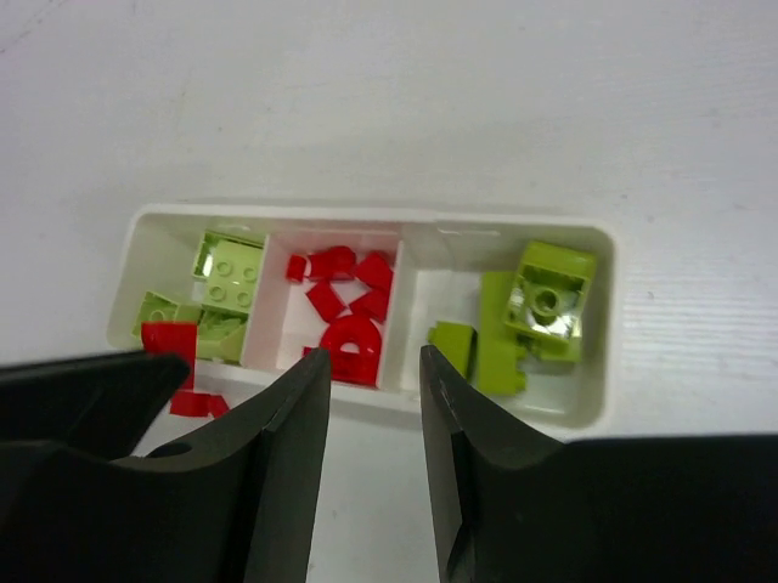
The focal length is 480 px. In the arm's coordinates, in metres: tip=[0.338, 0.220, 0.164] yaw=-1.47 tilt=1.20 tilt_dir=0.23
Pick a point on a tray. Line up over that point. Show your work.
Tray: at (486, 219)
Going straight down, the gripper lands at: (460, 397)
Gap right in the image ≈ 0.030 m
Gap up in the image ≈ 0.077 m
Image right, in the arm's axes = (cos(yaw), sin(yaw)) = (cos(-1.47), sin(-1.47)) = (0.101, -0.995)
Image up, in the arm's axes = (-sin(yaw), cos(yaw)) = (0.995, 0.101)
Move = gap right × image right + gap up × image up = 0.030 × (0.101, -0.995) + 0.077 × (0.995, 0.101) = (0.080, -0.022) m
New position = tip + move = (0.338, 0.220) + (0.080, -0.022) = (0.418, 0.198) m
Distance to move = √(0.080² + (-0.022)²) = 0.083 m
Lined up before the move (within 0.02 m)? 0.083 ≥ 0.02, so no
